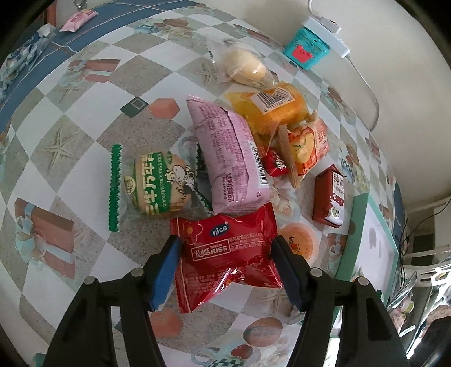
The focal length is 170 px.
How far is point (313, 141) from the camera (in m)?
0.170
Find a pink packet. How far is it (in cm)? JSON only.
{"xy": [228, 158], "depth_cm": 12.1}
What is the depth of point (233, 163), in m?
0.121
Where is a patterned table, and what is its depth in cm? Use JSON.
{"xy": [84, 118], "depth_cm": 12.0}
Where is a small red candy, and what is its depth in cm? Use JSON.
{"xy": [276, 166], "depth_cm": 16.7}
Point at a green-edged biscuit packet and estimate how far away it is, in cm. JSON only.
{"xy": [158, 183], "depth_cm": 11.8}
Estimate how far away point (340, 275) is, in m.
0.182
